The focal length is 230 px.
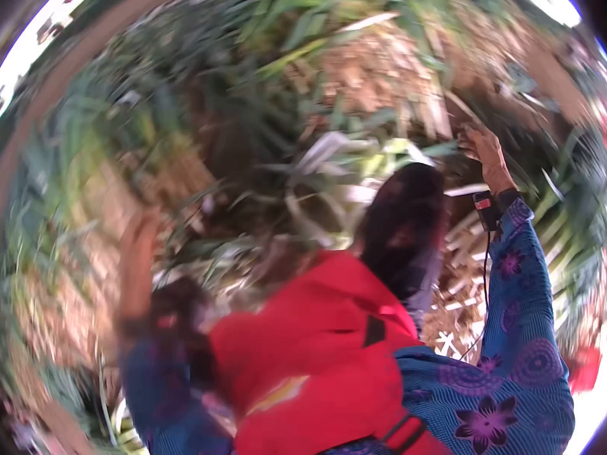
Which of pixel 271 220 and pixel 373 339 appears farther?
pixel 271 220

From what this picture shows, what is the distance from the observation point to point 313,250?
0.633 m

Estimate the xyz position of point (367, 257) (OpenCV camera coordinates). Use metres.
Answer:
(0.113, 0.052, 0.404)

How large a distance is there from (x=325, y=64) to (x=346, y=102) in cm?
16.2

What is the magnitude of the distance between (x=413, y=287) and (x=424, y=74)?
735 millimetres

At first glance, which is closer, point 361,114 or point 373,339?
point 373,339

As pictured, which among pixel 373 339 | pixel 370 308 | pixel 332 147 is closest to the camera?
pixel 373 339

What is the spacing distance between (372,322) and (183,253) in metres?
0.649

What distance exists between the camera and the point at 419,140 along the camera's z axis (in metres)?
0.790

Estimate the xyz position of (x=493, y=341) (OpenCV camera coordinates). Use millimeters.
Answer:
(334, 192, 267)

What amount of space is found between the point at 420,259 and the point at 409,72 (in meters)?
0.722

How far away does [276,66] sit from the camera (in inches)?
27.88

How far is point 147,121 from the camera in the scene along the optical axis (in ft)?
2.228

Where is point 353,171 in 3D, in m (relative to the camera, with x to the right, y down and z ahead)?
(0.152, -0.170, 0.682)

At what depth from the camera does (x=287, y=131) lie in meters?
0.720

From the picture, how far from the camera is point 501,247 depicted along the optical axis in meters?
0.313

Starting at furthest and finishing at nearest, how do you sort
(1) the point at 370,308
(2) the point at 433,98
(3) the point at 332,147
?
(2) the point at 433,98 → (3) the point at 332,147 → (1) the point at 370,308

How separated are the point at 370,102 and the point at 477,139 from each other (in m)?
0.459

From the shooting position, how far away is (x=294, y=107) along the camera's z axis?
710 millimetres

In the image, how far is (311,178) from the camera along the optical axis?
2.191ft

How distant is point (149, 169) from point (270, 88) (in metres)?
0.505

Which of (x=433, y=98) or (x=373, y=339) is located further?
(x=433, y=98)

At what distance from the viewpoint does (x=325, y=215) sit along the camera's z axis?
63.9 cm
